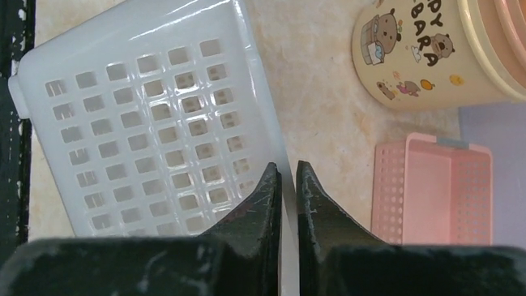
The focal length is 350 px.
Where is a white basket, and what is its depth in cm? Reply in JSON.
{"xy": [140, 92], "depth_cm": 16.0}
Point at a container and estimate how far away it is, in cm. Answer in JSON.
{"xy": [434, 170], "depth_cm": 65.7}
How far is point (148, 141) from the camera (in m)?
0.164
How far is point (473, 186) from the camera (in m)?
0.637
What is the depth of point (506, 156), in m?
0.655
